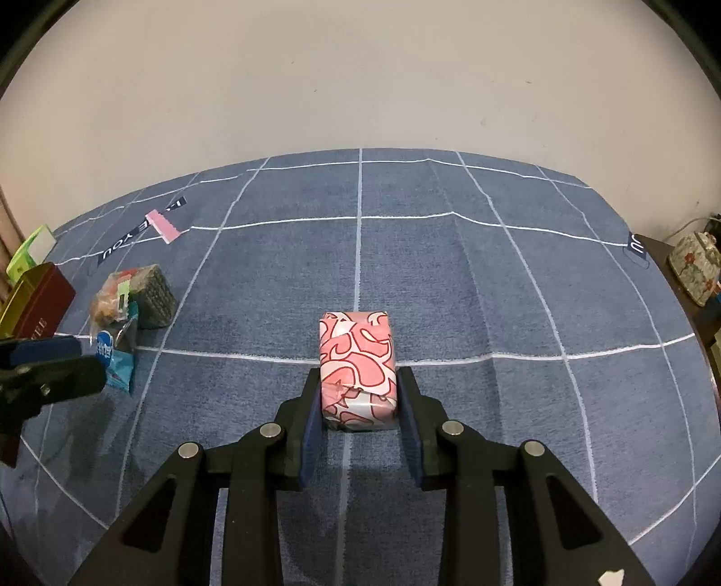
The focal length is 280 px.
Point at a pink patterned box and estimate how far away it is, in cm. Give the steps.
Position in the image: (359, 397)
Edge pixels: (320, 372), (394, 369)
Size in pixels = √((394 - 320)² + (372 - 369)²) = 74 px
Actual size ≈ 2.9 cm
Distance from the camera = focal length × actual size / size in pixels = 280 × 2.9 / 74 = 11.0 cm
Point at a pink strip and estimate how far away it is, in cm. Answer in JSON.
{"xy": [169, 232], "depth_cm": 23.0}
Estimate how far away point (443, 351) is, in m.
0.137
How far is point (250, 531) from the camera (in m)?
0.041
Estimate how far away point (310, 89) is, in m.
0.261
